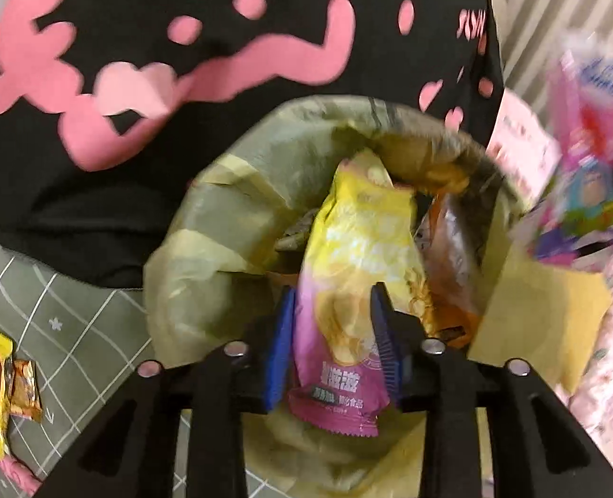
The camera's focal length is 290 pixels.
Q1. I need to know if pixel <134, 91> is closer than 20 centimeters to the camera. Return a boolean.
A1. True

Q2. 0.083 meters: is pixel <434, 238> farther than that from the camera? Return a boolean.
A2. True

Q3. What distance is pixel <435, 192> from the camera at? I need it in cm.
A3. 18.4

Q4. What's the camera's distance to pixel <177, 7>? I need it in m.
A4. 0.116

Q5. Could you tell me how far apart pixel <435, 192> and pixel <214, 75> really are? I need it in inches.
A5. 6.6

